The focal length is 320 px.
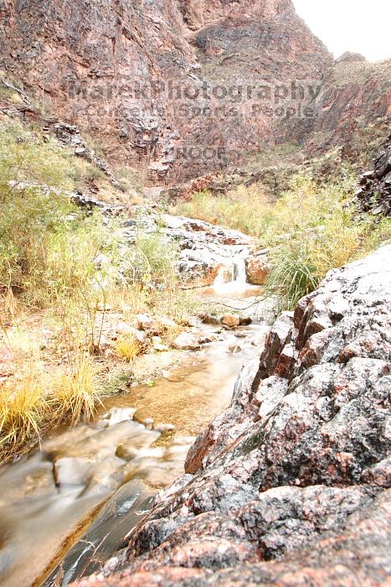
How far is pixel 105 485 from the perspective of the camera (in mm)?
1711

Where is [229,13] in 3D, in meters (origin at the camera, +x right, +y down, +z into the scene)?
(3.14, -25.51, 29.50)

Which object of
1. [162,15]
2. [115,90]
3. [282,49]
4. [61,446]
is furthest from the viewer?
[282,49]

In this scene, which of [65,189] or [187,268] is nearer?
[65,189]

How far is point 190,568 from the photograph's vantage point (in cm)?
39

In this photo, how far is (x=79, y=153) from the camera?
45.5ft

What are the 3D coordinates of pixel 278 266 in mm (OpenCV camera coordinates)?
(1035, -340, 4031)

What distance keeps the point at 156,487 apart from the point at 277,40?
37.8 m

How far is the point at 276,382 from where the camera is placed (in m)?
1.28

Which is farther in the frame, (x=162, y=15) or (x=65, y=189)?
(x=162, y=15)

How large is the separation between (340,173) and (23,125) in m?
12.6

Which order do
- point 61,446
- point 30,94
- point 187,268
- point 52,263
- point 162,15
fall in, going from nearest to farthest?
1. point 61,446
2. point 52,263
3. point 187,268
4. point 30,94
5. point 162,15

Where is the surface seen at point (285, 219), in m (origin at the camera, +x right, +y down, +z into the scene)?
(1.39, -1.14, 4.96)

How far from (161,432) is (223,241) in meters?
8.39

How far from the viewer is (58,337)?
118 inches

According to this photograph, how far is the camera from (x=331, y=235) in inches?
153

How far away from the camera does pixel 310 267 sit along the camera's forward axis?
380 centimetres

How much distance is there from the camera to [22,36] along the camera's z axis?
1608cm

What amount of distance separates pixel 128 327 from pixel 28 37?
19.7 meters

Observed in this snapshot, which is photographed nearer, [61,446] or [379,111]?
[61,446]

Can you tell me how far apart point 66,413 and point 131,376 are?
680mm

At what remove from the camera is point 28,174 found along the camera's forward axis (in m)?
4.53

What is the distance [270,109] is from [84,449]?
29.8 m
